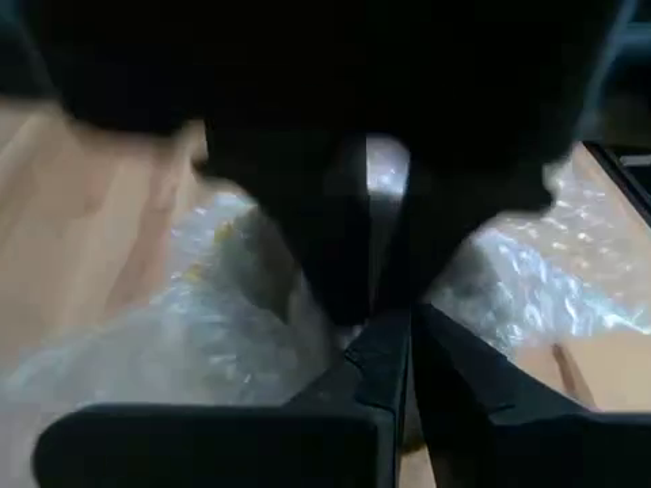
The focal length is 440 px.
Prompt: For this image, determine the depth of point (7, 232).
Response: 28.7 centimeters

Prompt: what depth is point (360, 186) at
Response: 12.2 centimeters

Prompt: What is the distance between the camera and point (562, 387)?
Response: 20.3 centimeters

